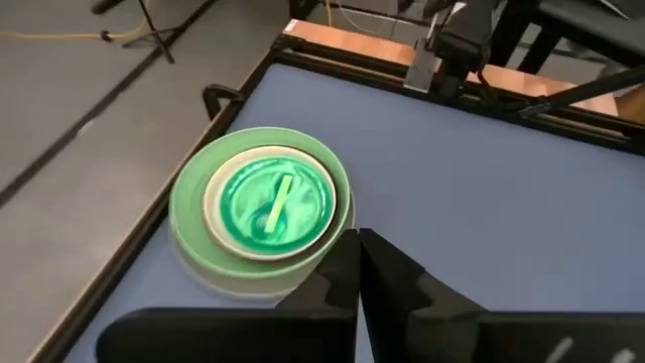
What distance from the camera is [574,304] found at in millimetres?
433

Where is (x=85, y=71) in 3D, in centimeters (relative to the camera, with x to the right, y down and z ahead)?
(-155.0, -73.2, 208.0)

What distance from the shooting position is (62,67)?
2094 millimetres

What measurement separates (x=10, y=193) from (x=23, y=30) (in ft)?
4.80

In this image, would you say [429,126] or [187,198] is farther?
[429,126]

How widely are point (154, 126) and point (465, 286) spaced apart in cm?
187.5

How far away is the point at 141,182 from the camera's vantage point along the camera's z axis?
5.350ft

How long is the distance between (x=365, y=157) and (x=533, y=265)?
29.7 centimetres

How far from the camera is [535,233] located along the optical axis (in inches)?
19.36

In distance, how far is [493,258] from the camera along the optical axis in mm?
465

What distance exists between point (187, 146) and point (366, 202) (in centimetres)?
151.6

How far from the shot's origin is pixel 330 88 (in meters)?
0.66

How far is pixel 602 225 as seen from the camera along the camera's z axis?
504 millimetres

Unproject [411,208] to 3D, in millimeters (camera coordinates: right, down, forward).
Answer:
(134, 36, 506)

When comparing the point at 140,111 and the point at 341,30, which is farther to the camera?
the point at 140,111

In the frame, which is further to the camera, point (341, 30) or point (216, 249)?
point (341, 30)

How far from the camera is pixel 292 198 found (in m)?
0.48

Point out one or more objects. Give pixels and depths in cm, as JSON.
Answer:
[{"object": "top plate", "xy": [270, 207], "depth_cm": 47.1}, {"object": "wider light green plate", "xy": [189, 212], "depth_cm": 44.7}]
